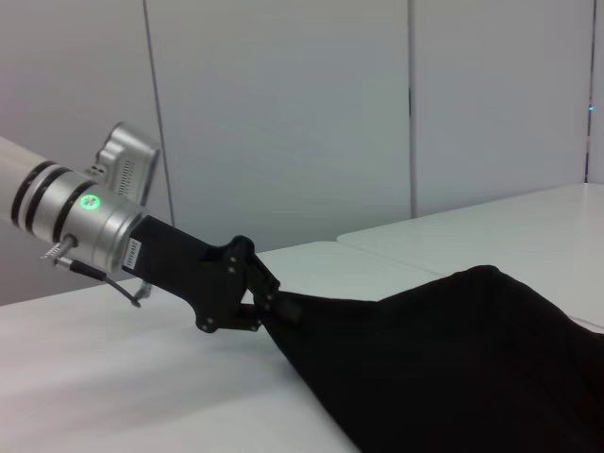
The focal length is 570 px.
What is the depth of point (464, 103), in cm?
98.7
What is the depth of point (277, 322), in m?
0.486
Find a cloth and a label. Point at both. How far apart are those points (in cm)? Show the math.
Cloth: at (464, 362), depth ~ 43.2 cm
Label: at (133, 250), depth ~ 43.1 cm
Gap in the image plane ~ 26.3 cm
Depth gap = 43.2 - 43.1 = 0.1 cm
Straight-line distance = sqrt(gap in the image plane**2 + depth gap**2) = sqrt(26.3**2 + 0.1**2) = 26.3 cm
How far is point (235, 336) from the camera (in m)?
0.522
